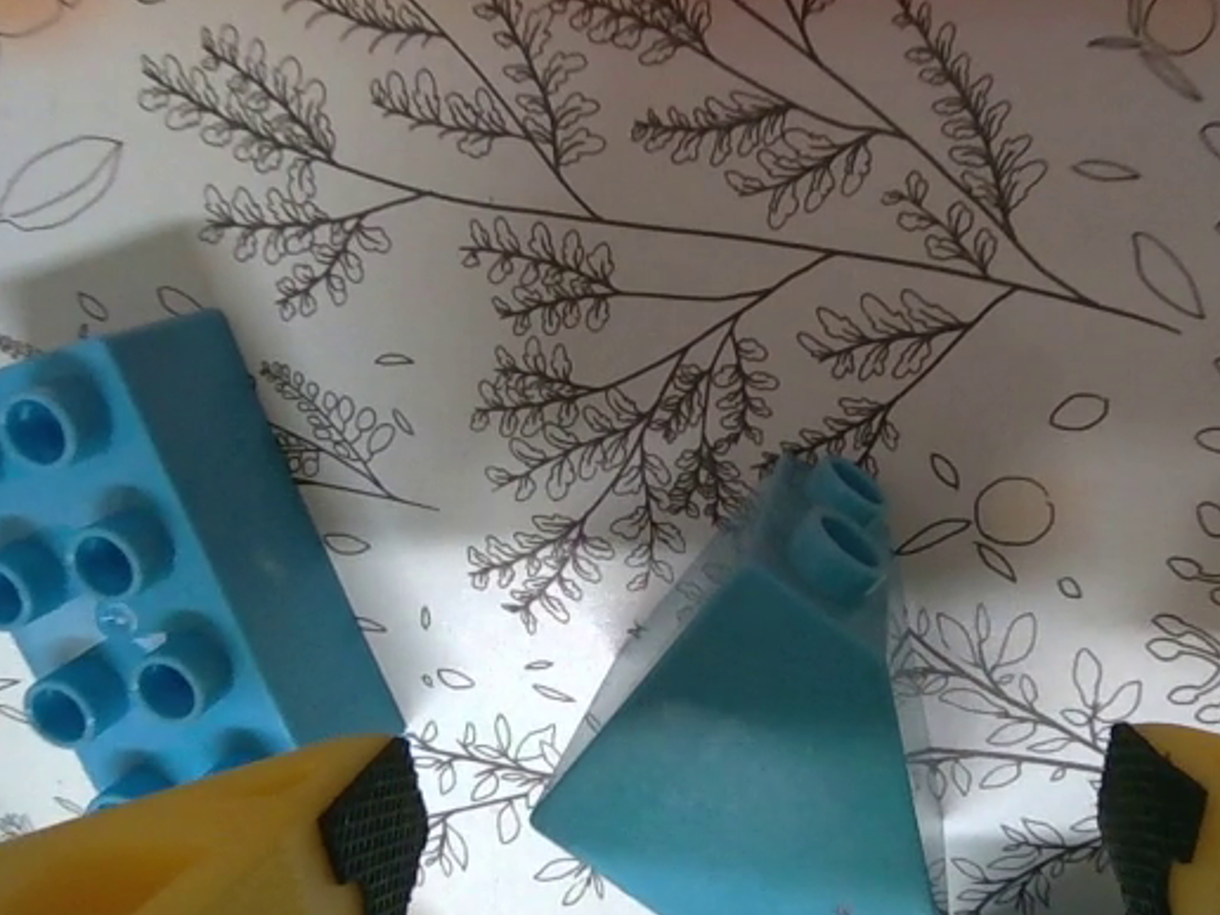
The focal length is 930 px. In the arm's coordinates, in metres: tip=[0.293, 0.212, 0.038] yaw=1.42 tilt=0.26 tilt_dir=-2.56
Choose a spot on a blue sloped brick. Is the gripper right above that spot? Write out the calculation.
Blue sloped brick: at (743, 753)
Where the gripper would land: (761, 772)
Error right in the image ≈ -0.001 m
Error up in the image ≈ 0.006 m
Image right, in the arm's axes = (cos(yaw), sin(yaw)) = (cos(1.42), sin(1.42)) = (0.150, 0.989)
Image up, in the arm's axes = (-sin(yaw), cos(yaw)) = (-0.989, 0.150)
Move = error right × image right + error up × image up = -0.001 × (0.150, 0.989) + 0.006 × (-0.989, 0.150) = (-0.006, 0.000) m
New position = tip + move = (0.293, 0.212) + (-0.006, 0.000) = (0.287, 0.212) m
Distance to move = √((-0.006)² + 0.000²) = 0.006 m
Lined up (within 0.02 m)? 0.006 < 0.02, so yes
